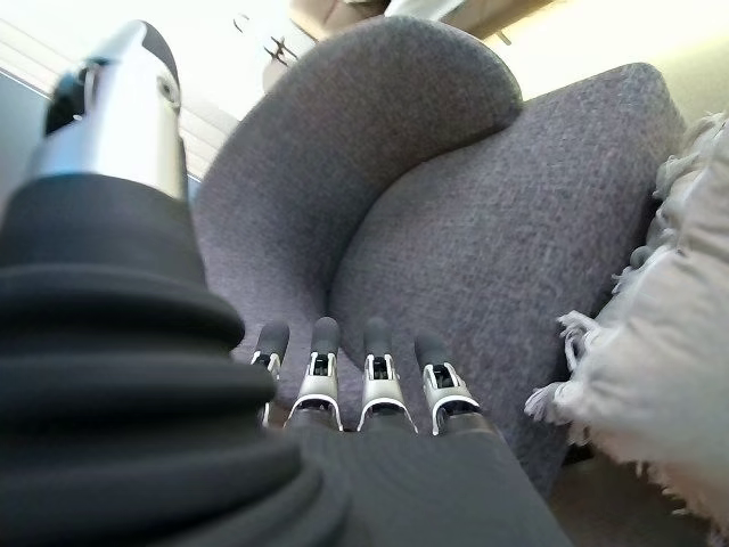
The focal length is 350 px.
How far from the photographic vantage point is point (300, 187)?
2.869ft

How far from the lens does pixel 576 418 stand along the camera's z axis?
35.0 cm

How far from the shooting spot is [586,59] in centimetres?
108.0

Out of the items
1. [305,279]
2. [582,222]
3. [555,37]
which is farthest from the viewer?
[555,37]

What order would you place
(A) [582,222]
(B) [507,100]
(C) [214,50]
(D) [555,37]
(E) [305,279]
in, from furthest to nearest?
(C) [214,50], (D) [555,37], (E) [305,279], (B) [507,100], (A) [582,222]

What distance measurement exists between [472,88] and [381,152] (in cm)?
25.0

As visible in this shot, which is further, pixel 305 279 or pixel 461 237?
pixel 305 279

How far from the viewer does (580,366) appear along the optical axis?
1.207 feet

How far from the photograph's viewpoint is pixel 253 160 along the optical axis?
87.1cm

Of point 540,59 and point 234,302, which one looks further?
point 540,59

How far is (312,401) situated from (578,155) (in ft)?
1.64

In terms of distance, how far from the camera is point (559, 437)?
0.39 meters

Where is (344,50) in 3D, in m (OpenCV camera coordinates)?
(0.014, -0.385, 0.697)

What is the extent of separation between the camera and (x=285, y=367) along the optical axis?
1.712 feet

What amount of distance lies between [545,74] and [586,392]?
121.3 cm

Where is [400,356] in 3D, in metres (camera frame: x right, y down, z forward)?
(0.094, 0.157, 0.530)

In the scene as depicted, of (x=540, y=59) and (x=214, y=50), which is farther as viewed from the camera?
(x=214, y=50)

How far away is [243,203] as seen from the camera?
33.80 inches

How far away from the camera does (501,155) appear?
1.865ft

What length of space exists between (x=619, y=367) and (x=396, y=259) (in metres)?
0.37

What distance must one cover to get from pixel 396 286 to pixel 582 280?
273mm

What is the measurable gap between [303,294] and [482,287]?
1.387 ft

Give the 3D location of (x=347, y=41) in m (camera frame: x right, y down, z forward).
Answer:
(0.021, -0.398, 0.690)
